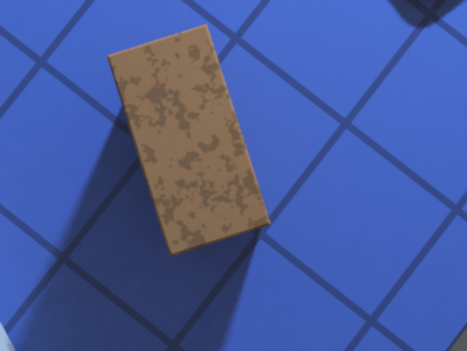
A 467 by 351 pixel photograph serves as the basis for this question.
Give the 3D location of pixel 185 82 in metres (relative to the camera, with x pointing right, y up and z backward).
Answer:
(-0.016, 0.030, -0.232)

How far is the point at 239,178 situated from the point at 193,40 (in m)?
0.05

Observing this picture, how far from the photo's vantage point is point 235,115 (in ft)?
0.76

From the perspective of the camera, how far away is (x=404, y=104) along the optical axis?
0.948ft

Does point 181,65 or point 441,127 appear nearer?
point 181,65

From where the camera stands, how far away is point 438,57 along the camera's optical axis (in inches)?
11.41

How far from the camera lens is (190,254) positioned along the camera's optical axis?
286mm

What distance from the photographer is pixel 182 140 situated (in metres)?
0.23

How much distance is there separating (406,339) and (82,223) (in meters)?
0.14

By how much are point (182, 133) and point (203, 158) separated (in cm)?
1.1

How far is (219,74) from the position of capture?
0.761ft

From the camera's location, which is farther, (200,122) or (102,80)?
(102,80)

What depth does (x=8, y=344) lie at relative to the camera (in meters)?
0.28

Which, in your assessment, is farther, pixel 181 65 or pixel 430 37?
pixel 430 37

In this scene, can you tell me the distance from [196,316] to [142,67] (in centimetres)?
10.7

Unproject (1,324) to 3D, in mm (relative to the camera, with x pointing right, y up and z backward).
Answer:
(-93, -59, -285)

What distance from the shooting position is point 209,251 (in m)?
0.29

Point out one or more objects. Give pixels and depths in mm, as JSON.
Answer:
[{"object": "box", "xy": [188, 140], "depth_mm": 231}]
